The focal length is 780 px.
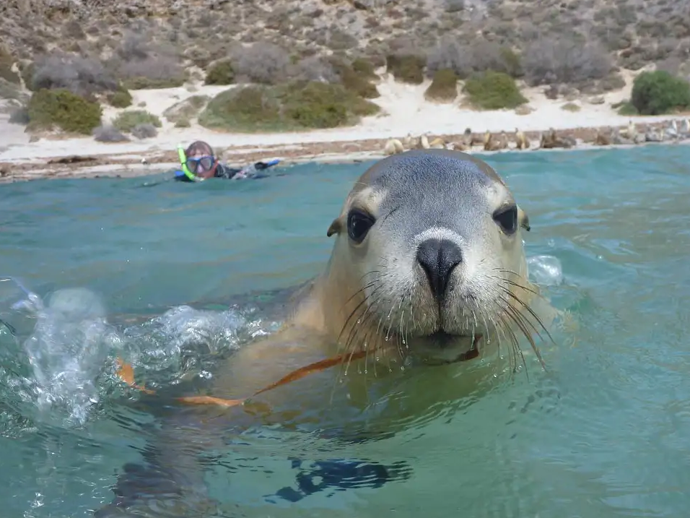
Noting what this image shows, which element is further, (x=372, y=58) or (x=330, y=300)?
(x=372, y=58)

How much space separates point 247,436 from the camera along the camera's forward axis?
2237mm

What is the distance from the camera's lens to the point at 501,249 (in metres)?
2.22

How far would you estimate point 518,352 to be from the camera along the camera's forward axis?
2.48m

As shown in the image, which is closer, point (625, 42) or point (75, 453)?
point (75, 453)

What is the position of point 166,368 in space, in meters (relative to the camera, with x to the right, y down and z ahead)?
(-0.65, 0.40, 2.86)

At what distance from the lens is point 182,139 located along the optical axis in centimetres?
1533

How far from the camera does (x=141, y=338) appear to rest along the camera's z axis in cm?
309

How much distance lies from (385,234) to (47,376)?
1266 millimetres

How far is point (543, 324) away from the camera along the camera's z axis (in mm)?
2800

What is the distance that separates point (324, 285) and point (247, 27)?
24.5 meters

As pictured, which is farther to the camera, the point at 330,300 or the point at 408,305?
the point at 330,300

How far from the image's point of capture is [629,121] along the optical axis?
1530 cm

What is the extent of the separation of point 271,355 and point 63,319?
3.47ft

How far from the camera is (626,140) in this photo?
1080 centimetres

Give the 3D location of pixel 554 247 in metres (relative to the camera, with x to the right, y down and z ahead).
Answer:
(1.26, -0.07, 4.67)

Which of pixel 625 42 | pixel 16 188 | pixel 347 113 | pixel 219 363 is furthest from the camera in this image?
pixel 625 42

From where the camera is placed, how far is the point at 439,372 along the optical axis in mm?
2340

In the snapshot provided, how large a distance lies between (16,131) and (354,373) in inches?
620

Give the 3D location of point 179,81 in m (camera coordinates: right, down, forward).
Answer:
(-4.41, -4.71, 20.80)

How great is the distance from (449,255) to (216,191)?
6286 mm

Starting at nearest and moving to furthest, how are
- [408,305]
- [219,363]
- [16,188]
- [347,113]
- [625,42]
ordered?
[408,305], [219,363], [16,188], [347,113], [625,42]

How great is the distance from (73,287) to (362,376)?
2392 millimetres
